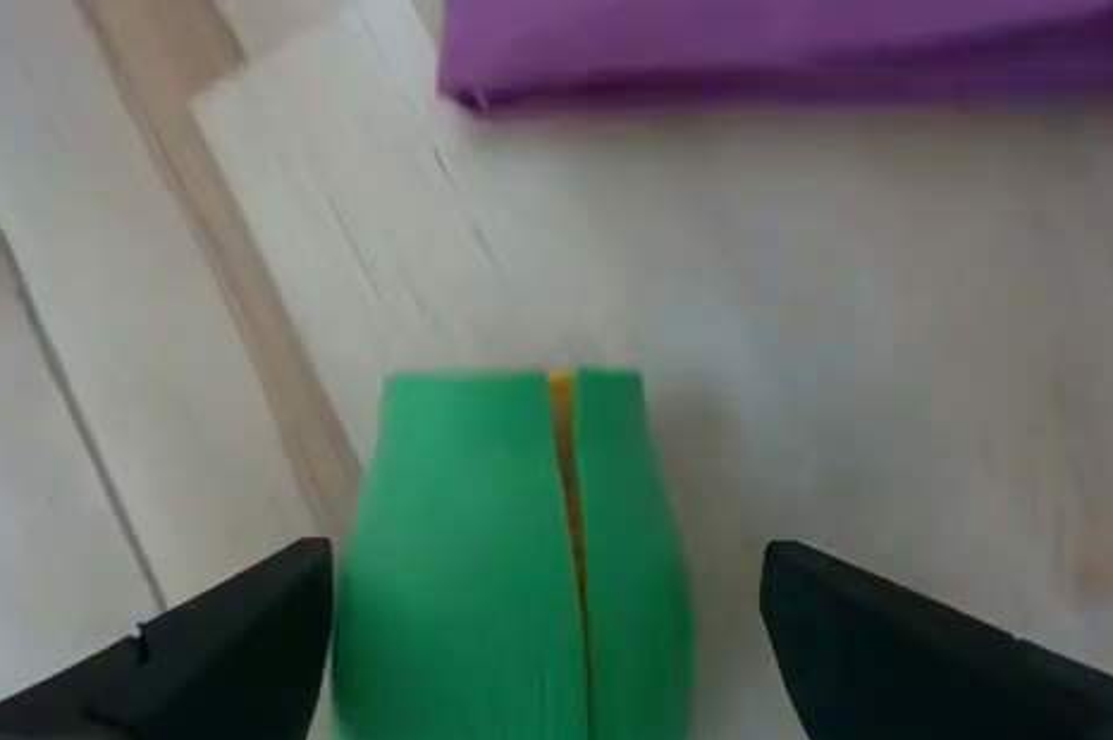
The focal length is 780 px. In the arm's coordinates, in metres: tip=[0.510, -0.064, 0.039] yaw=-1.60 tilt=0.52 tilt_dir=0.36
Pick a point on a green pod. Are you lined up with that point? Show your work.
Green pod: pixel (512, 605)
Spot straight below the gripper: (551, 572)
Error right in the image ≈ -0.003 m
Error up in the image ≈ -0.003 m
Image right, in the arm's axes = (cos(yaw), sin(yaw)) = (cos(-1.60), sin(-1.60)) = (-0.029, -1.000)
Image up, in the arm's axes = (-sin(yaw), cos(yaw)) = (1.000, -0.029)
Move = error right × image right + error up × image up = -0.003 × (-0.029, -1.000) + (-0.003) × (1.000, -0.029) = (-0.003, 0.003) m
New position = tip + move = (0.510, -0.064) + (-0.003, 0.003) = (0.507, -0.061) m
Distance to move = √((-0.003)² + 0.003²) = 0.004 m
Lined up (within 0.02 m)? 0.004 < 0.02, so yes
